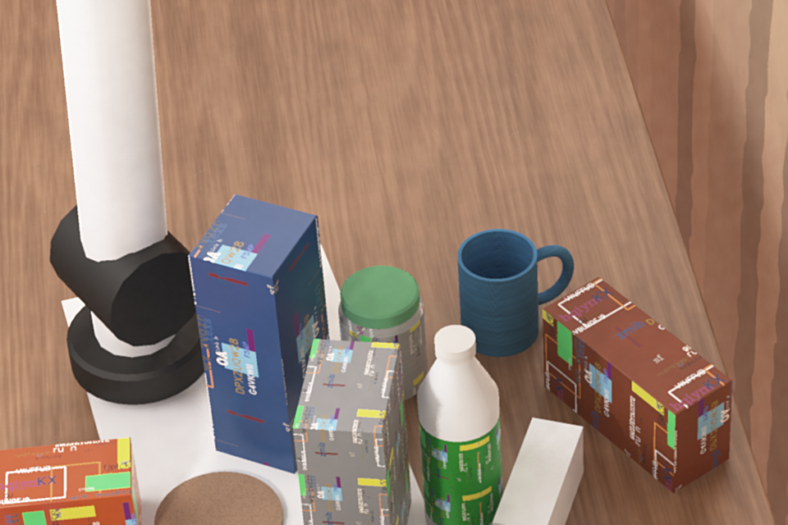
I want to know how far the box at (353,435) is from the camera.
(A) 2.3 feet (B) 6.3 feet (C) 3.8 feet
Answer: (B) 6.3 feet
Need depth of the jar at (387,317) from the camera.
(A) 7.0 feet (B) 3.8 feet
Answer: (A) 7.0 feet
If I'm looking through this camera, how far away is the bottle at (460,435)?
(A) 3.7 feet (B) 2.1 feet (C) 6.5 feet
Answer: (C) 6.5 feet
